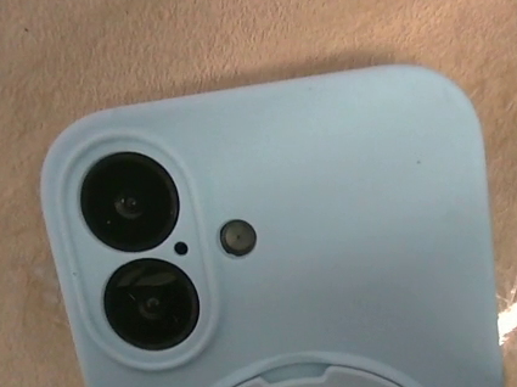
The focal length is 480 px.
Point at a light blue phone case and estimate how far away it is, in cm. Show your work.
Pixel: (287, 315)
Edge pixels: (73, 337), (495, 302)
Apparent span = sqrt((495 - 73)^2 + (337 - 302)^2) = 423 px
Real span: about 7.1 cm
Depth = focal length * real span / apparent span = 480 * 7.1 / 423 = 8.1 cm
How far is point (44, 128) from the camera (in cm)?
8.8
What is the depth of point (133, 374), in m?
0.080
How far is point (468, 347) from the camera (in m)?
0.080
